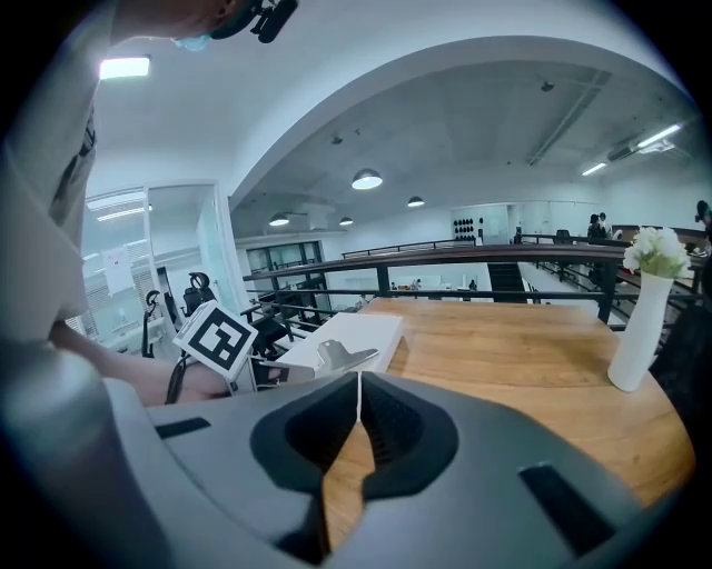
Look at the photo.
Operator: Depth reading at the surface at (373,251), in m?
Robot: 7.46 meters
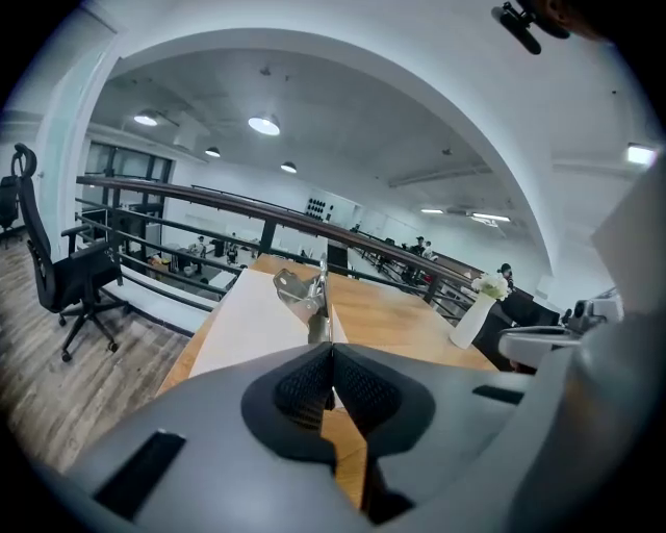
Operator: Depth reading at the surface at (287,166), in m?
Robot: 4.71 meters
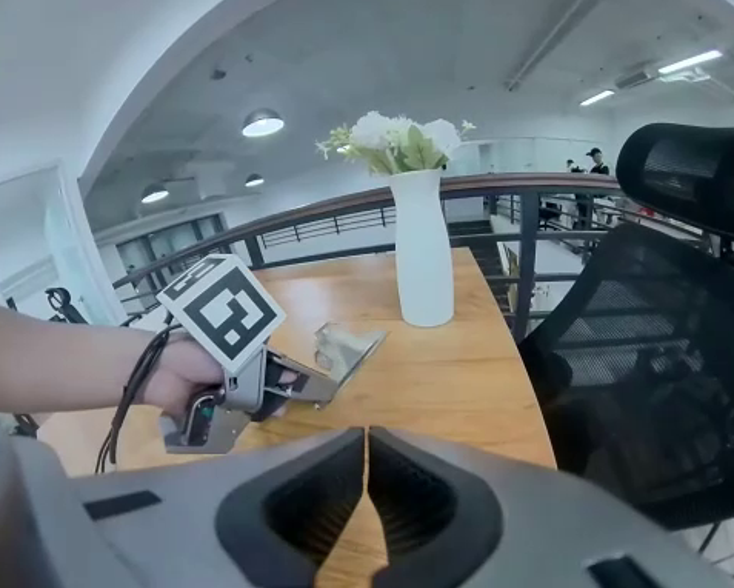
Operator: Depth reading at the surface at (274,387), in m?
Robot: 0.20 meters
